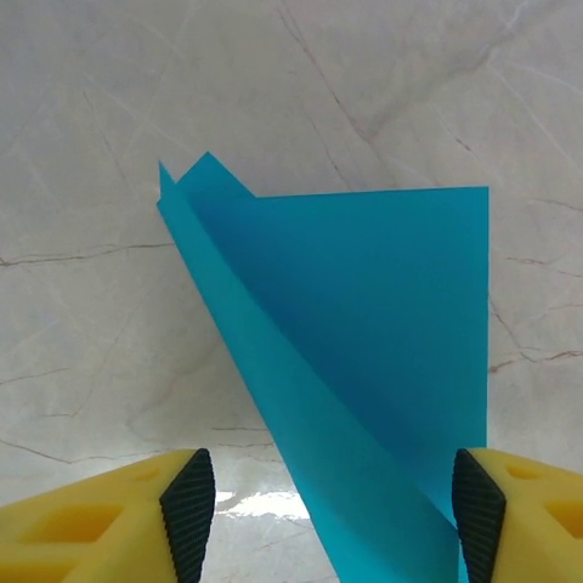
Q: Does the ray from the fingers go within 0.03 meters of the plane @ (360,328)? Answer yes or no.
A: Yes.
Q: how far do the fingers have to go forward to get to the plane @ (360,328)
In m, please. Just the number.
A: 0.039
